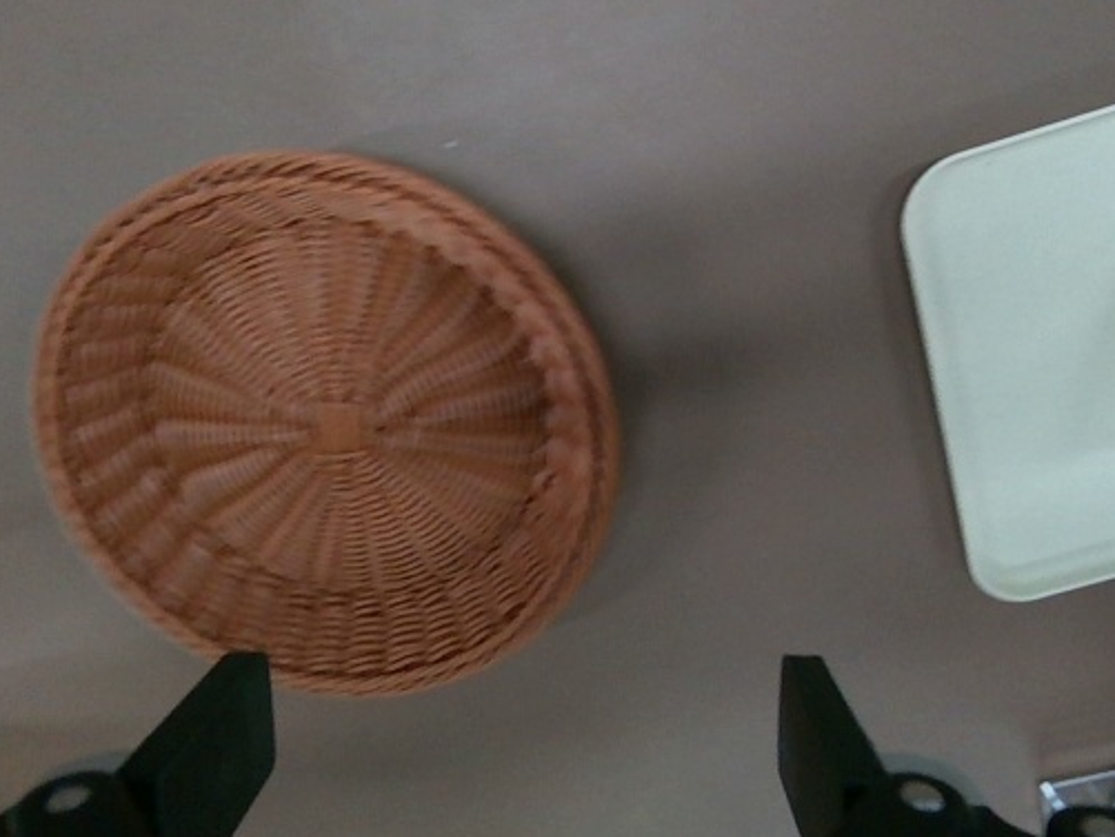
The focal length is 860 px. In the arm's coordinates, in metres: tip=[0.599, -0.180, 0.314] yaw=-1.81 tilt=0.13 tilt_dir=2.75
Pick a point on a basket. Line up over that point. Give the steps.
Basket: at (327, 411)
Spot straight below the gripper: (577, 347)
Offset right in the image ≈ -0.137 m
Offset up in the image ≈ -0.045 m
Image right, in the arm's axes = (cos(yaw), sin(yaw)) = (cos(-1.81), sin(-1.81)) = (-0.237, -0.972)
Image up, in the arm's axes = (-sin(yaw), cos(yaw)) = (0.972, -0.237)
Move = offset right * image right + offset up * image up = -0.137 * (-0.237, -0.972) + (-0.045) * (0.972, -0.237) = (-0.011, 0.144) m
Goal = tip + move = (0.599, -0.180) + (-0.011, 0.144) = (0.588, -0.036) m
Length of the move = sqrt((-0.011)^2 + 0.144^2) = 0.144 m
Lined up to begin with (within 0.02 m)? 0.144 >= 0.02, so no
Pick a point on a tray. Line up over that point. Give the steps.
Tray: at (1096, 467)
Spot straight below the gripper: (577, 347)
Offset right in the image ≈ 0.291 m
Offset up in the image ≈ -0.087 m
Image right, in the arm's axes = (cos(yaw), sin(yaw)) = (cos(-1.81), sin(-1.81)) = (-0.237, -0.972)
Image up, in the arm's axes = (-sin(yaw), cos(yaw)) = (0.972, -0.237)
Move = offset right * image right + offset up * image up = 0.291 * (-0.237, -0.972) + (-0.087) * (0.972, -0.237) = (-0.154, -0.262) m
Goal = tip + move = (0.599, -0.180) + (-0.154, -0.262) = (0.445, -0.442) m
Length of the move = sqrt((-0.154)^2 + (-0.262)^2) = 0.304 m
Lined up to begin with (within 0.02 m)? 0.304 >= 0.02, so no
